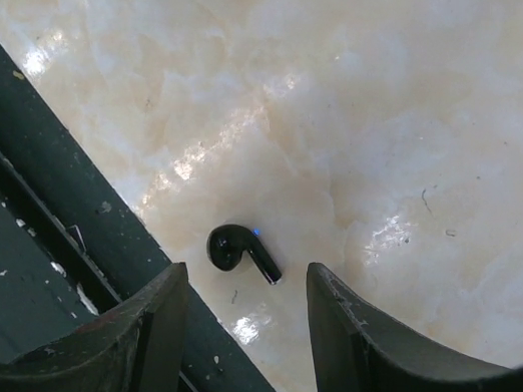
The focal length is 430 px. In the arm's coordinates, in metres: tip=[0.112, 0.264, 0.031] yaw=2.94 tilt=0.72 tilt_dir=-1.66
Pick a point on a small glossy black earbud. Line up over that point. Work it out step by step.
Small glossy black earbud: pixel (232, 239)
Where the gripper would land: (252, 258)
Gap right in the image: about -0.008 m
Gap up in the image: about 0.008 m
Image right, in the arm's axes = (cos(yaw), sin(yaw)) = (cos(2.94), sin(2.94)) = (-0.980, 0.200)
Image up, in the arm's axes = (-sin(yaw), cos(yaw)) = (-0.200, -0.980)
Move = gap right * image right + gap up * image up = -0.008 * (-0.980, 0.200) + 0.008 * (-0.200, -0.980) = (0.006, -0.009) m
Target = tip + move = (0.112, 0.264) + (0.006, -0.009) = (0.118, 0.255) m
Length of the move = sqrt(0.006^2 + (-0.009)^2) = 0.011 m
Lined up before moving (within 0.02 m)? 0.011 < 0.02, so yes
